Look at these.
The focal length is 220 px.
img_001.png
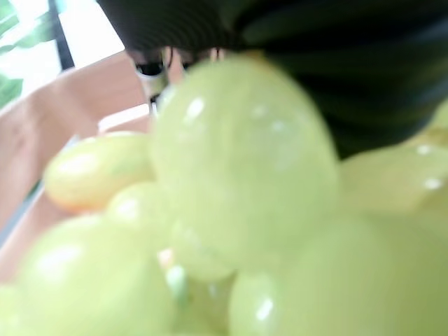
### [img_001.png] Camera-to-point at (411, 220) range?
6.4 centimetres

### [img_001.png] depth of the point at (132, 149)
8.7 centimetres

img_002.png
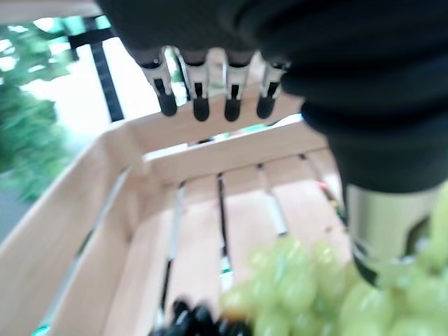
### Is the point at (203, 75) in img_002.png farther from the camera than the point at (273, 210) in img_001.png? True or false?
True

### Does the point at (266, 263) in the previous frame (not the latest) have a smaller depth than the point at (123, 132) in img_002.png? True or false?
True

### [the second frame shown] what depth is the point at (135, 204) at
32.6 centimetres

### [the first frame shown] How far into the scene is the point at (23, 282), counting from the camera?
7.0 centimetres

